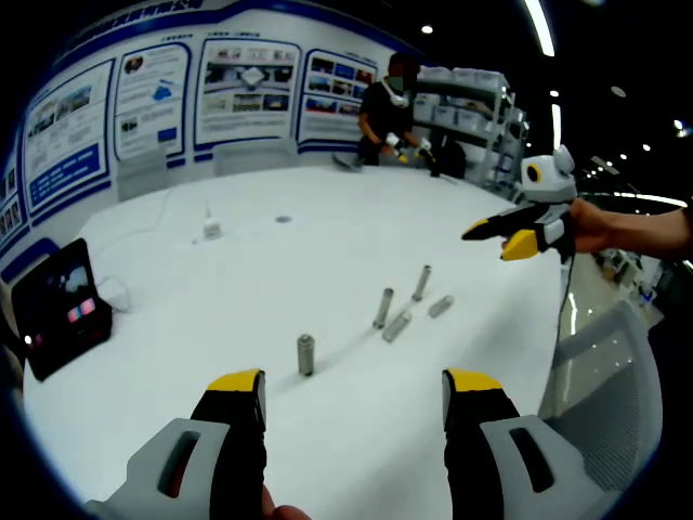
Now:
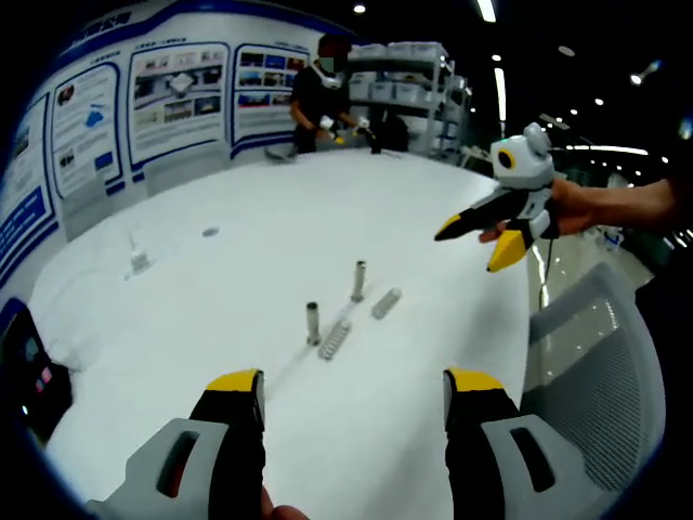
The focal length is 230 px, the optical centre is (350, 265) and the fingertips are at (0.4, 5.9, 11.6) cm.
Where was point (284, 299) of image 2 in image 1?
[346, 291]
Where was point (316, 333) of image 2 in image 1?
[383, 318]
